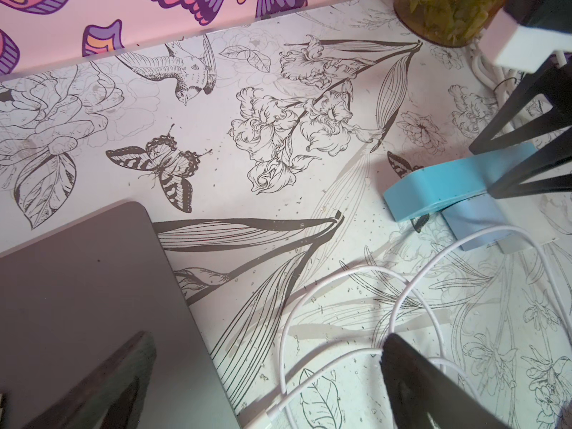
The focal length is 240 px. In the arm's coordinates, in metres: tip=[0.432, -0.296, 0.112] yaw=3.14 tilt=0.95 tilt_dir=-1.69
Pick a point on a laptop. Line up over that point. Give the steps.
Laptop: pixel (35, 316)
Spot straight below the gripper: (249, 344)
Gap right in the picture: about -0.142 m
Gap up in the picture: about 0.016 m
Picture right, in the arm's axes = (cos(yaw), sin(yaw)) = (cos(3.14), sin(3.14)) = (-1.000, 0.002)
Picture up, in the arm's axes = (-sin(yaw), cos(yaw)) = (-0.002, -1.000)
Move = gap right * picture right + gap up * picture up = -0.142 * (-1.000, 0.002) + 0.016 * (-0.002, -1.000) = (0.142, -0.016) m
Goal = tip + move = (0.432, -0.296) + (0.142, -0.016) = (0.574, -0.312) m
Distance to move = sqrt(0.142^2 + (-0.016)^2) = 0.143 m
Lined up already (within 0.02 m)? 0.143 >= 0.02, so no
